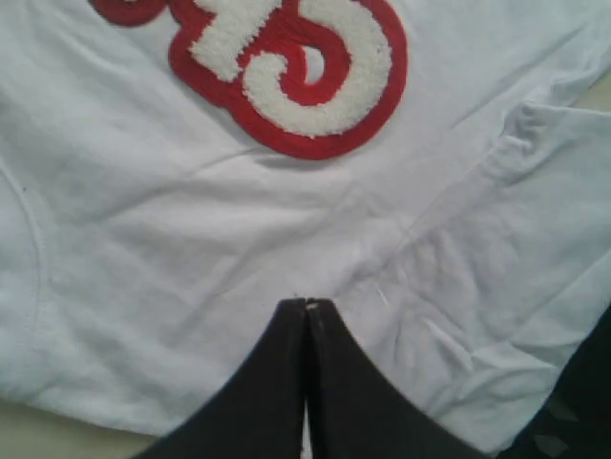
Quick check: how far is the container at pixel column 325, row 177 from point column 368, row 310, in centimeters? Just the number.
Can't see any container.
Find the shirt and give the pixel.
column 190, row 239
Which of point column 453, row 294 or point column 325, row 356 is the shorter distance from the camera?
point column 325, row 356
